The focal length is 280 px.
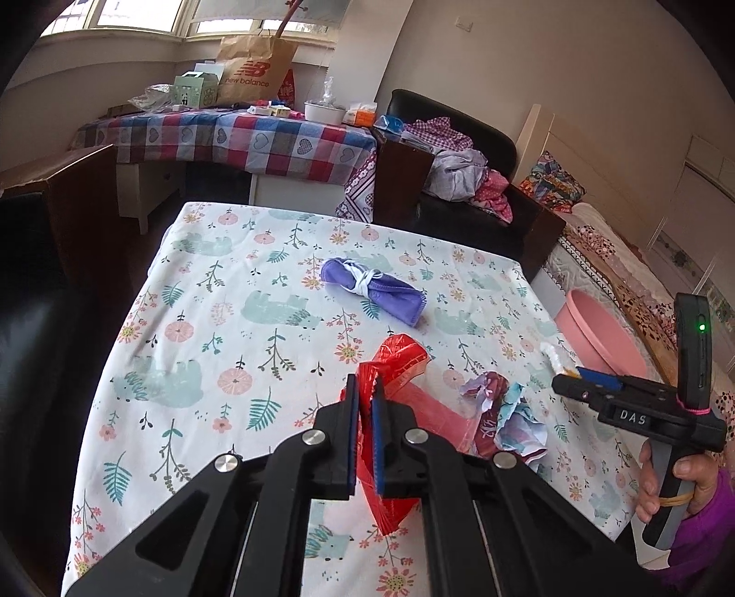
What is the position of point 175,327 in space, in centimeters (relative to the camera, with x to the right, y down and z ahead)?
(-14.4, 1.1, 18.0)

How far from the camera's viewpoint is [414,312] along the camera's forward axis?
0.853ft

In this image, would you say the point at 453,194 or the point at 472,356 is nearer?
the point at 472,356

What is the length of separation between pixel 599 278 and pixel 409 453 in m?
1.26

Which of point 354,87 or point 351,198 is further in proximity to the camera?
point 354,87

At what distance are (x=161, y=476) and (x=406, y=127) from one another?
1434 millimetres

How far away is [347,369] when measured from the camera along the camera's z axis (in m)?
0.21

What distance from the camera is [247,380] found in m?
0.17

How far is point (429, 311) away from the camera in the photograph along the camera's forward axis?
29.0 centimetres

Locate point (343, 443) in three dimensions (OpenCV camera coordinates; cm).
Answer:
(-0.6, 3.7, 7.4)

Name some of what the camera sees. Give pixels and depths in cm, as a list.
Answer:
- red plastic wrapper (395, 368): 13.4 cm
- crumpled paper wad (506, 413): 18.6 cm

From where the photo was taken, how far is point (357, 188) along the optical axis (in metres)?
0.90

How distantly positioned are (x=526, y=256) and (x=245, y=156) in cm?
123.4

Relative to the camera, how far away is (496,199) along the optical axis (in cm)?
115.8

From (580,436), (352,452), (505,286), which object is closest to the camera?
(352,452)

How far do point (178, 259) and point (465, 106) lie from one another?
1.73 metres

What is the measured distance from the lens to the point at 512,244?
3.594 ft

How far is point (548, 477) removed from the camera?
17.2 cm
